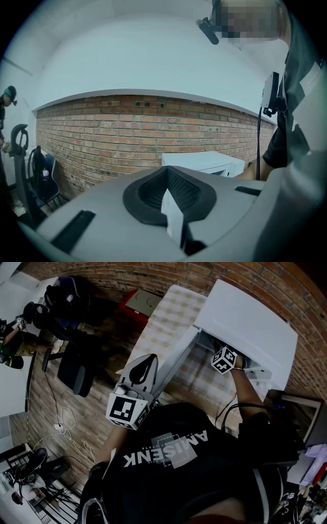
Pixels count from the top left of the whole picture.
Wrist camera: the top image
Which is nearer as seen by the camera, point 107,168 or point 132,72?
point 132,72

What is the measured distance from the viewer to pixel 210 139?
657 millimetres

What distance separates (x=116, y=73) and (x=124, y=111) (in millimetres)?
297

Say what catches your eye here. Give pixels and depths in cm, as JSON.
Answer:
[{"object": "brick wall", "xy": [112, 133], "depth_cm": 55.9}]

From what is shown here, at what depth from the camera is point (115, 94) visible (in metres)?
0.57

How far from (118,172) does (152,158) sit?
33.0cm

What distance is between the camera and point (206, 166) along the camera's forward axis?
0.32m

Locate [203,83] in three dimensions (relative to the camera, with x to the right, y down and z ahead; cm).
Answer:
(30.5, -36.4, 52.2)

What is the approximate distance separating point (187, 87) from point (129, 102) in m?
0.47

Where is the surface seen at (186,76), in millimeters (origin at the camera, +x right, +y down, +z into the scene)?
(164, -401, 505)

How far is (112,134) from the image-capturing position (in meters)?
0.56

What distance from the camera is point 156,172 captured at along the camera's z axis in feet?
0.30

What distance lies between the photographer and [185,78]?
0.50m

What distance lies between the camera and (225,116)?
69.6cm

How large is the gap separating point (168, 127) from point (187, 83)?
1.203ft

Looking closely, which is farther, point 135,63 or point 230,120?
point 230,120

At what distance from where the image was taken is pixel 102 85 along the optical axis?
1.384ft
